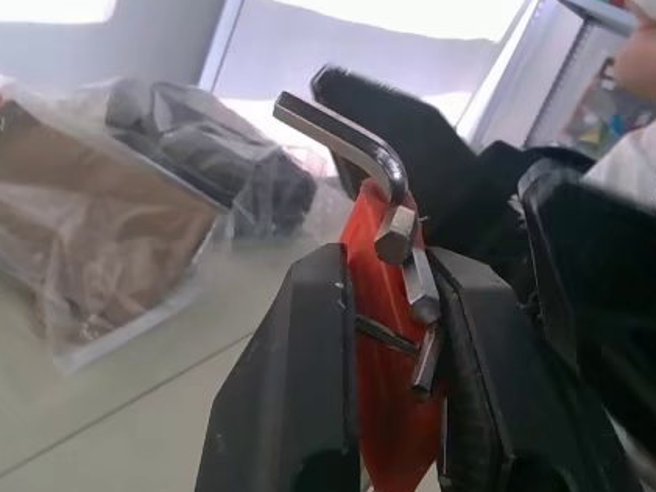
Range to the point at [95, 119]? about 24 in
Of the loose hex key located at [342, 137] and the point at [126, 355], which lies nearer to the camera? the loose hex key located at [342, 137]
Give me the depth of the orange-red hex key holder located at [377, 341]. about 3 in
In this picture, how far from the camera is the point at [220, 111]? about 26 in
